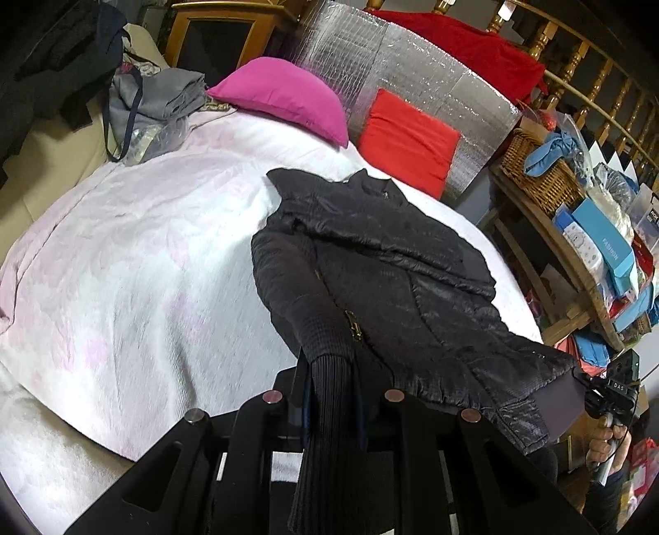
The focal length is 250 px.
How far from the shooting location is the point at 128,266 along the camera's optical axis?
9.44 inches

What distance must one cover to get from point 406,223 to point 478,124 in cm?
83.3

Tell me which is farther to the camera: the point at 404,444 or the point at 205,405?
the point at 205,405

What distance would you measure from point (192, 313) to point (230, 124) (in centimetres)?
50.4

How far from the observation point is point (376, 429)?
70 mm

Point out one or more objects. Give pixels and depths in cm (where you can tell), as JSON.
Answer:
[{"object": "red cushion", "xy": [408, 140], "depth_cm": 80.1}, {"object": "magenta pillow", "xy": [284, 97], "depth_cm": 47.7}, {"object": "white bedspread", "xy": [136, 255], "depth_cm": 25.3}, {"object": "silver padded headboard", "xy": [412, 70]}, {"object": "black quilted jacket", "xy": [396, 280], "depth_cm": 38.1}, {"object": "wicker basket", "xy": [547, 190]}]

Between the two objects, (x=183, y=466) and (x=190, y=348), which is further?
(x=190, y=348)

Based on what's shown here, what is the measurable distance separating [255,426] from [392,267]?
0.363 m

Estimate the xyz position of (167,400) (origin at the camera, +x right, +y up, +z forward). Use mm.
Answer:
(-152, -110, 182)

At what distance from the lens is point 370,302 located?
328 mm

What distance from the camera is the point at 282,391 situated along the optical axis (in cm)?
8.5

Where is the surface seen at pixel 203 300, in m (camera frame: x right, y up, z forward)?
(-0.141, -0.019, 0.258)

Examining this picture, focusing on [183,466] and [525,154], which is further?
[525,154]

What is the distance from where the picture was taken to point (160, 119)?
0.359m

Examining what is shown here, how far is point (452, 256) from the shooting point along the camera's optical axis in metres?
0.450

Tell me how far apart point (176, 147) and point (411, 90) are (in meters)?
0.878

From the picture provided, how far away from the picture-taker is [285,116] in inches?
20.38

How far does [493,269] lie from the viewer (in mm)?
652
